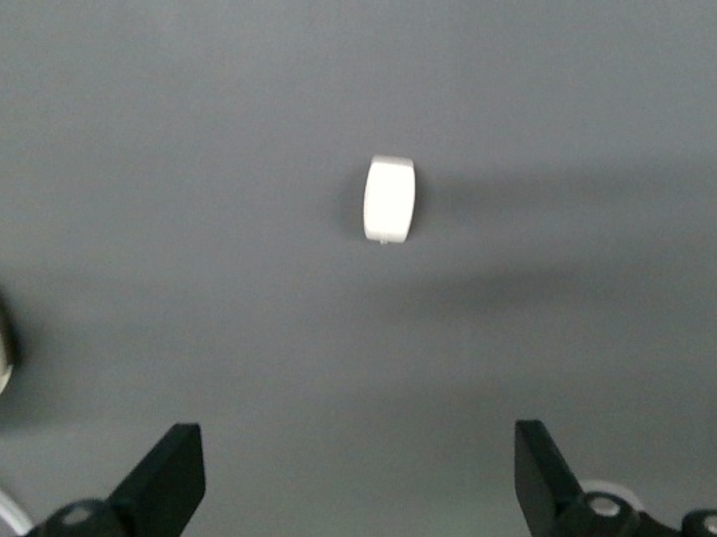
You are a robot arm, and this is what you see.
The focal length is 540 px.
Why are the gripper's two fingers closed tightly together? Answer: They aren't closed; the two fingers are wide apart.
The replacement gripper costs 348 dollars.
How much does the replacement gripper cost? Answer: 348 dollars
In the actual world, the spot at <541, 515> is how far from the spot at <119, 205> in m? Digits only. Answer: 0.421
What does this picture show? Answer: A small pale object with slightly bulging sides lies on a plain grey surface, with two dark gripper fingers at the bottom and parts of other pale objects near the edges.
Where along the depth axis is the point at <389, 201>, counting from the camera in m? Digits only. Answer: 0.409
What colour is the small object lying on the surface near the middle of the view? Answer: It is white.
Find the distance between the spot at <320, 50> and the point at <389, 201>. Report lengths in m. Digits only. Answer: 0.126
